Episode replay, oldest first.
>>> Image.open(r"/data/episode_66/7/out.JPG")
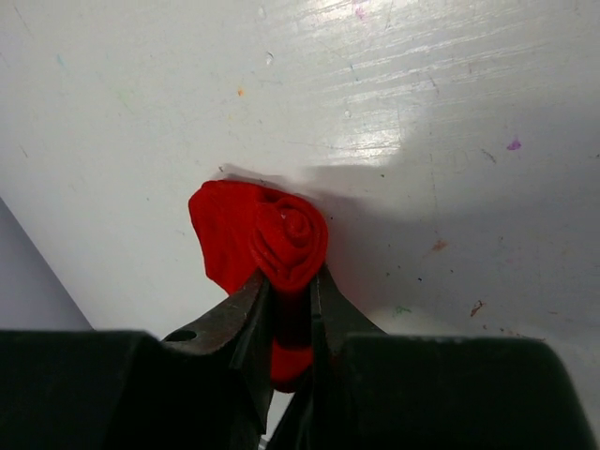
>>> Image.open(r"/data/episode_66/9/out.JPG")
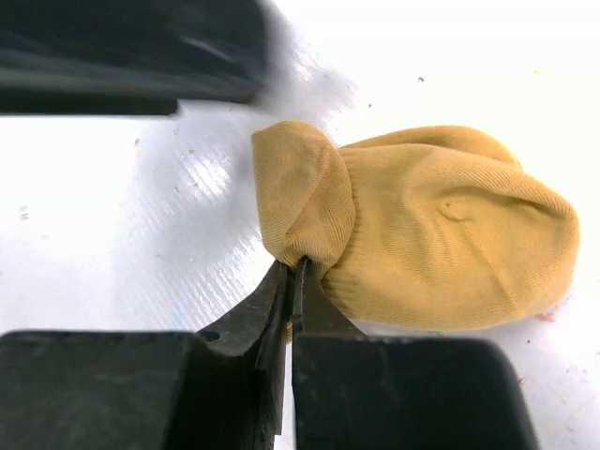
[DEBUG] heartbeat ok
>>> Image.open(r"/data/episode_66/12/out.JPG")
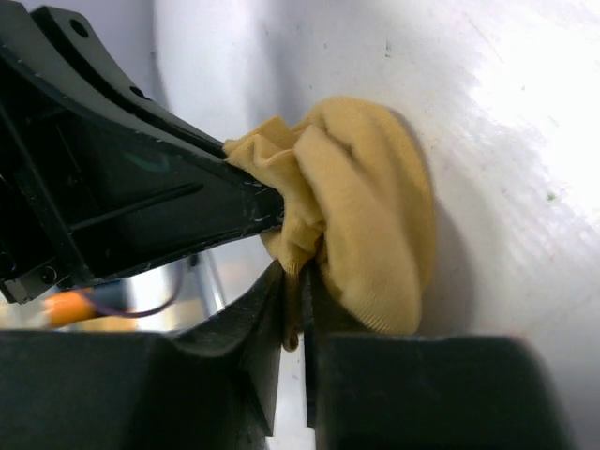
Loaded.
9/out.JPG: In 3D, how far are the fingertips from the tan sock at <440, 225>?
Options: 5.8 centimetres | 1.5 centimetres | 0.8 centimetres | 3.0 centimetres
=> 5.8 centimetres
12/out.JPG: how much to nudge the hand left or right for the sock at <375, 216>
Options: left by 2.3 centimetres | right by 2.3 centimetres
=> right by 2.3 centimetres
